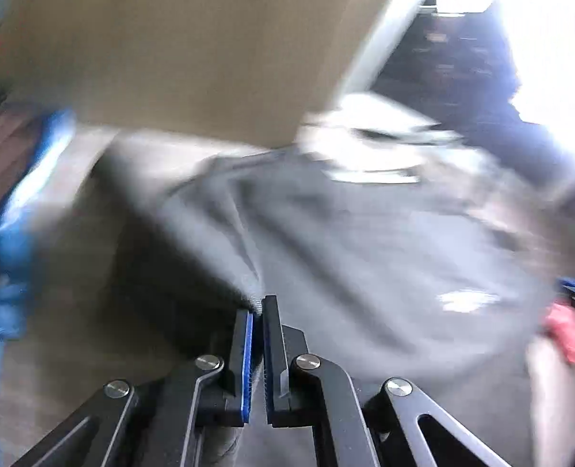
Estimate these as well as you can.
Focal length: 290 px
measured depth of the point at [258, 31]: 0.20 m
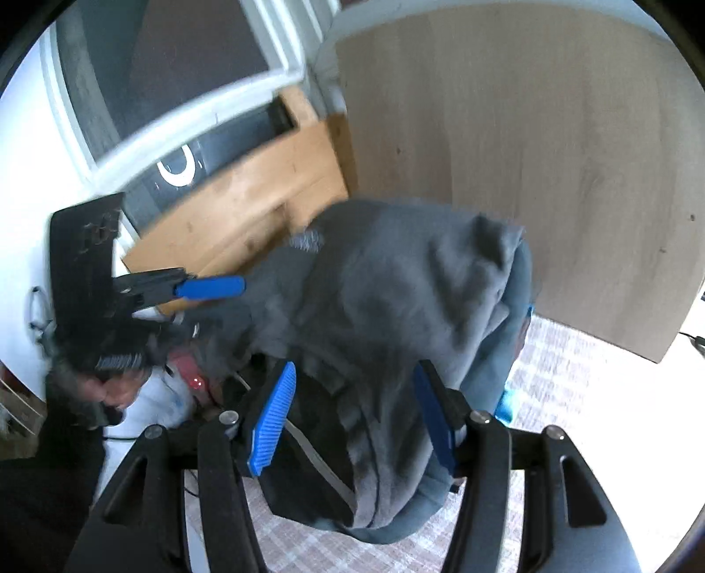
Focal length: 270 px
measured depth of the point at [246, 154]: 0.38 m
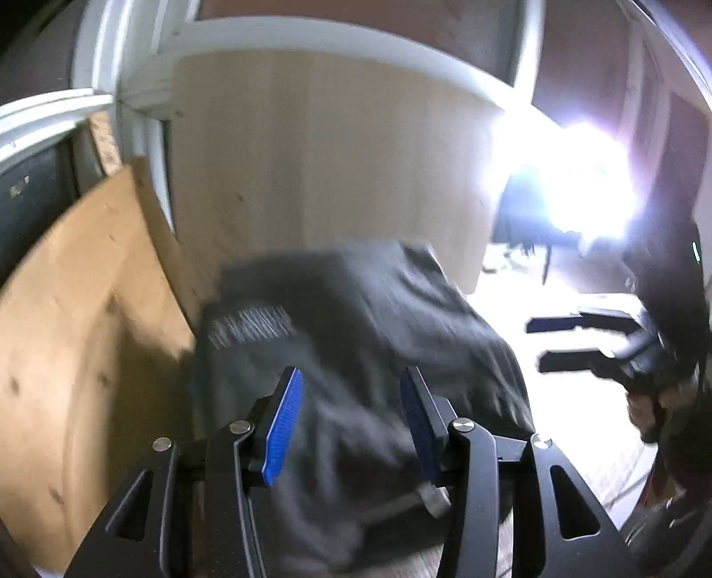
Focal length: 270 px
measured depth of the point at [277, 69]: 0.27 m
